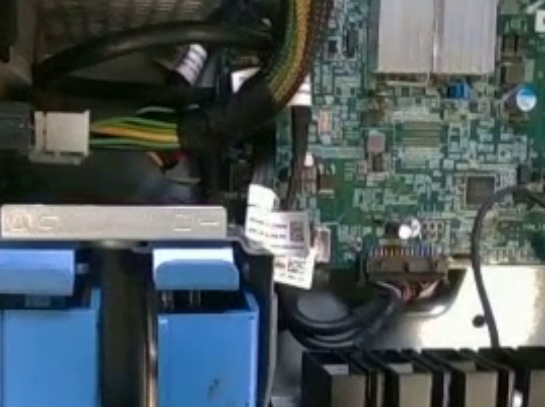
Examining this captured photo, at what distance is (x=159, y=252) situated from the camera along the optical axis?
159 mm

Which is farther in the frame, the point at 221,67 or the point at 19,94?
the point at 221,67

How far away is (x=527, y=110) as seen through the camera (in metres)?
0.320

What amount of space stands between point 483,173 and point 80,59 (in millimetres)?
172

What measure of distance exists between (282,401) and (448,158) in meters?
0.114

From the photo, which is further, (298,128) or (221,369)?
(298,128)

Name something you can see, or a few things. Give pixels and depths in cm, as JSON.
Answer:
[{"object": "disk", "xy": [203, 395], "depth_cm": 16.2}, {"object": "silver bracket", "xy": [108, 219], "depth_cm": 15.5}]

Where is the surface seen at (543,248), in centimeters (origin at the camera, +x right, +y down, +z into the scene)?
(10.6, 1.8, 32.7)

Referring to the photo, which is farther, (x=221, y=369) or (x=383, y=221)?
(x=383, y=221)

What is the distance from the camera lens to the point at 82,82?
24.8 cm

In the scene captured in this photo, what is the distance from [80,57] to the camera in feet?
0.695

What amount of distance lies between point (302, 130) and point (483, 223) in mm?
104

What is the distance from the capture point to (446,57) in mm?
302

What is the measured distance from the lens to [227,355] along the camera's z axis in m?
0.162

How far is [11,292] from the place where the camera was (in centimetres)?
14.9

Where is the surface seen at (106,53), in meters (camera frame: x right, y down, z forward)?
(-0.044, -0.039, 0.210)

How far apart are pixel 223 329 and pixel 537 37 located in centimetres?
21.1

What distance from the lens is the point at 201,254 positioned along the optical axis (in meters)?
0.160
